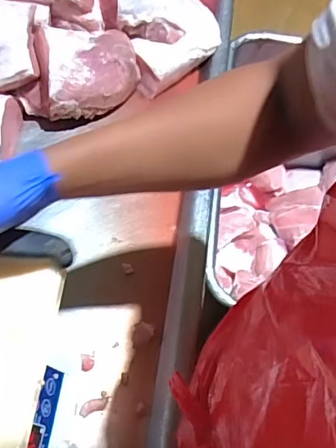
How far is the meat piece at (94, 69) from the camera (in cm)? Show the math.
Opposite edges: (40, 74), (139, 74)
Actual span: about 16.2 cm
Span in the image = 139 - 40 = 99 px
Focal length: about 460 px
Depth = focal length * actual span / span in the image = 460 * 16.2 / 99 = 75.3 cm
